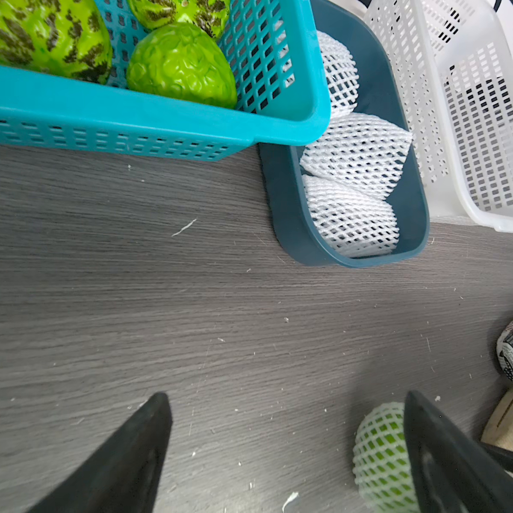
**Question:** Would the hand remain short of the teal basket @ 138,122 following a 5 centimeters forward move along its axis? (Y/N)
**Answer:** Y.

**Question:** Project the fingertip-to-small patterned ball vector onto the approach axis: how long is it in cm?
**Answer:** 5.5

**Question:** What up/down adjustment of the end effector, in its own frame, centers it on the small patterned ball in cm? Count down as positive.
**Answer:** 15.4

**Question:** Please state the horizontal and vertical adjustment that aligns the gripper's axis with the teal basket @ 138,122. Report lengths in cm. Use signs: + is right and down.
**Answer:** [-5.8, -7.8]

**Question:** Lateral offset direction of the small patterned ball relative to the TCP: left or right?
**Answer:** right

